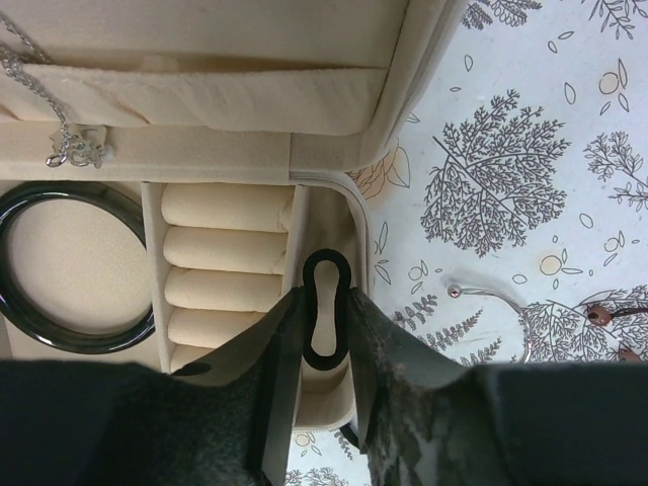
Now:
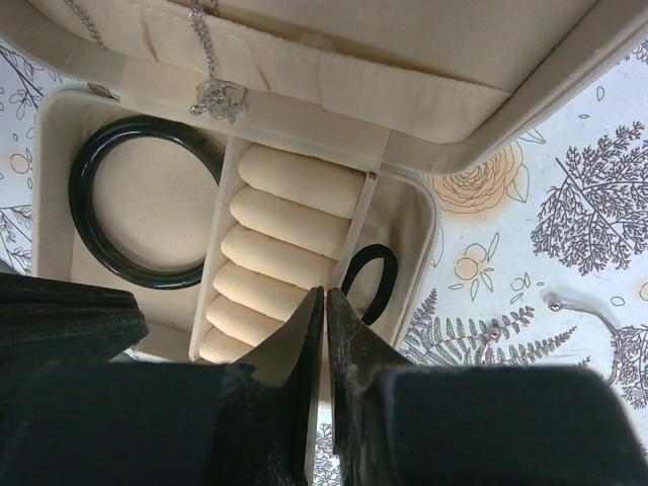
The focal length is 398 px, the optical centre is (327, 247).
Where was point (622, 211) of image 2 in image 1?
[510, 185]
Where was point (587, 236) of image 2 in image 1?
[479, 216]
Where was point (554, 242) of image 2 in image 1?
[446, 226]
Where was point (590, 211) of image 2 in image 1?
[478, 189]
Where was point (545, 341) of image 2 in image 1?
[453, 328]
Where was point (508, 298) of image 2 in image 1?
[408, 288]
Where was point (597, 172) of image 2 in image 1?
[479, 147]
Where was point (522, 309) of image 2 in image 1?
[425, 298]
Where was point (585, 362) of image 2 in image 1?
[497, 344]
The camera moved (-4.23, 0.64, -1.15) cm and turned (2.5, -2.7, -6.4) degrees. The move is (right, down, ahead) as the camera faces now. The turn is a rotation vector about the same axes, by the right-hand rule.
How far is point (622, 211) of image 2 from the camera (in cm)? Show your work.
In image 1: (510, 185)
Lens distortion: small
Without the rotation = (510, 185) rotated by (-2.5, 2.7, 6.4) degrees = (537, 224)
Parallax in x = 537 - 622 = -85 px
Pixels from centre = 537 - 327 = 210 px
Depth = (focal length * move right - pixels from centre * move ahead) / parallax = (398 * (-4.23) - 210 * (-1.15)) / (-85) = (-1683.54 - (-241.5)) / (-85) = -1442.04 / (-85) = 17.0 cm
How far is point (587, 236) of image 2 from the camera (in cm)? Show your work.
In image 1: (479, 216)
Lens distortion: small
Without the rotation = (479, 216) rotated by (-2.5, 2.7, 6.4) degrees = (502, 251)
Parallax in x = 502 - 587 = -85 px
Pixels from centre = 502 - 327 = 175 px
Depth = (focal length * move right - pixels from centre * move ahead) / parallax = (398 * (-4.23) - 175 * (-1.15)) / (-85) = (-1683.54 - (-201.25)) / (-85) = -1482.29 / (-85) = 17.4 cm
